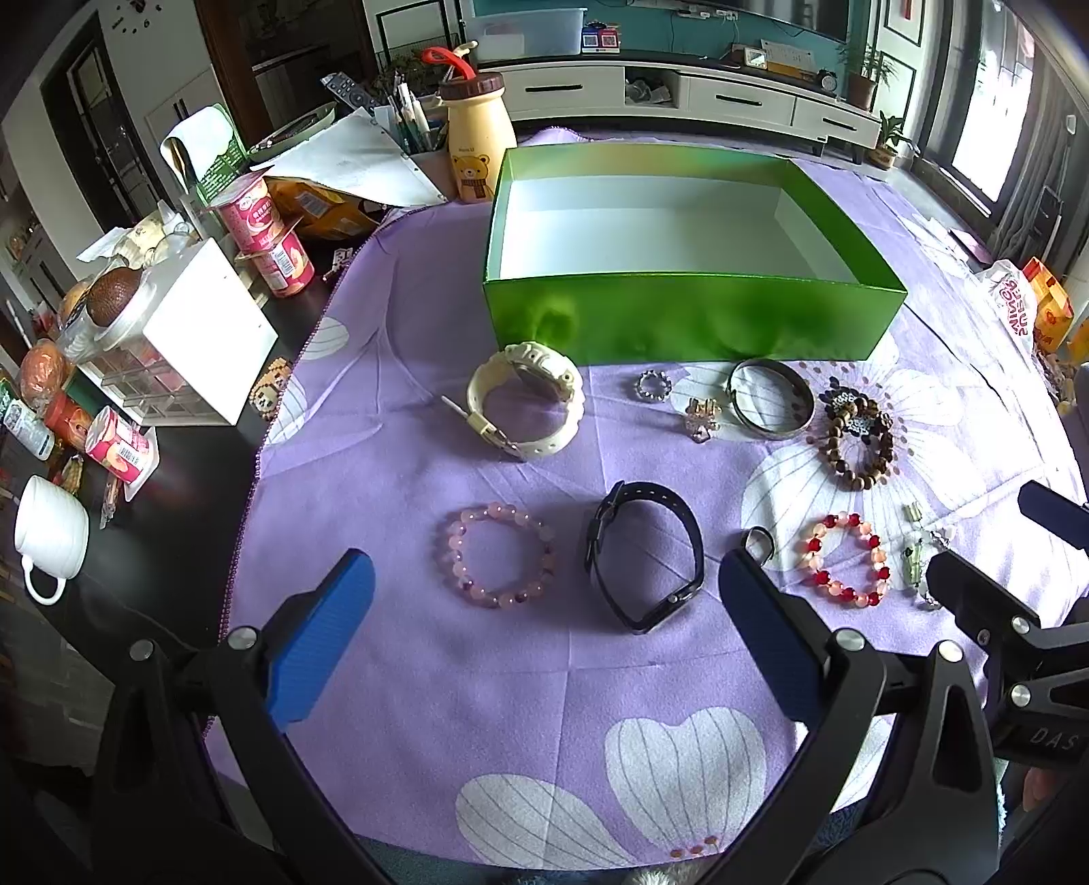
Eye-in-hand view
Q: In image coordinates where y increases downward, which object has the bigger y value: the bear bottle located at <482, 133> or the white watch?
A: The white watch
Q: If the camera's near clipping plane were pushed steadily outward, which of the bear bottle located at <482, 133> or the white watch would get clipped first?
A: The white watch
